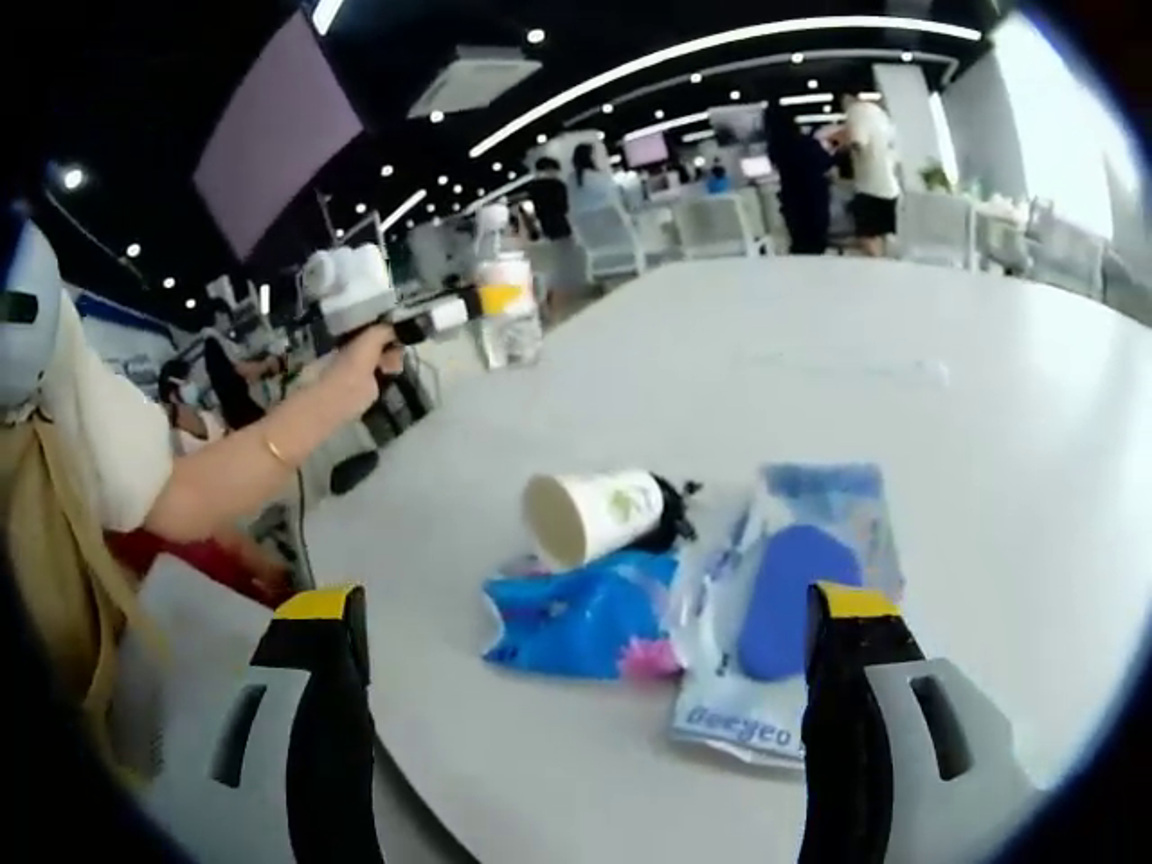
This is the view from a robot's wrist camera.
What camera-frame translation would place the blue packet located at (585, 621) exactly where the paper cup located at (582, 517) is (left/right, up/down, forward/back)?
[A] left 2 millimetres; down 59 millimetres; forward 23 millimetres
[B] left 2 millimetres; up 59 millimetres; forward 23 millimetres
[B]
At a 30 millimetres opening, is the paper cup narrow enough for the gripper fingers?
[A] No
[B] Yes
[A]
